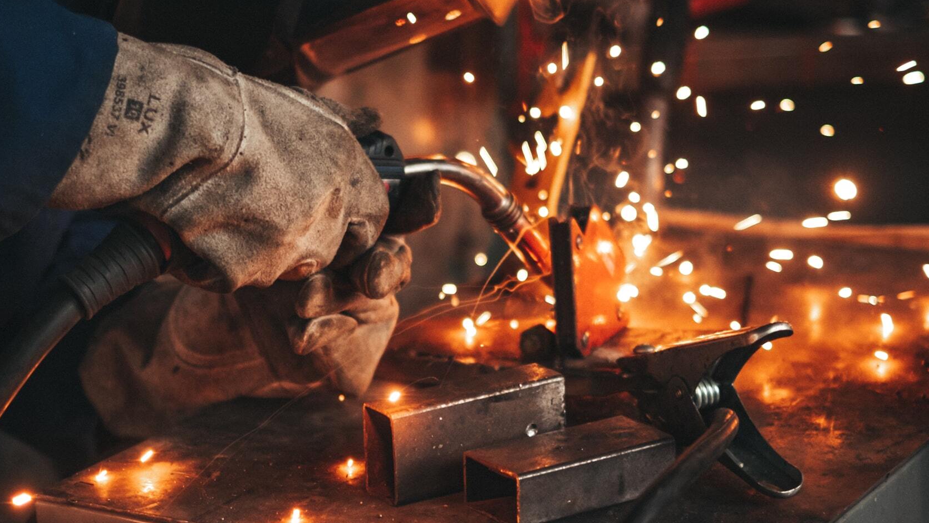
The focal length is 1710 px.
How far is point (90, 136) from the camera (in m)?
1.012
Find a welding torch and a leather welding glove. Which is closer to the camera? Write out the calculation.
Welding torch: at (466, 183), depth ≈ 128.7 cm
Leather welding glove: at (230, 169), depth ≈ 107.0 cm
Compare the depths: 107.0 < 128.7
Closer to the camera: leather welding glove
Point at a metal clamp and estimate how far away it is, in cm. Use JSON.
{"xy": [704, 391], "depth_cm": 106.6}
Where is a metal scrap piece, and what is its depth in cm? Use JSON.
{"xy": [566, 472], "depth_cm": 100.1}
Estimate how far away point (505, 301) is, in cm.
152.6
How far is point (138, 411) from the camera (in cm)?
133.6
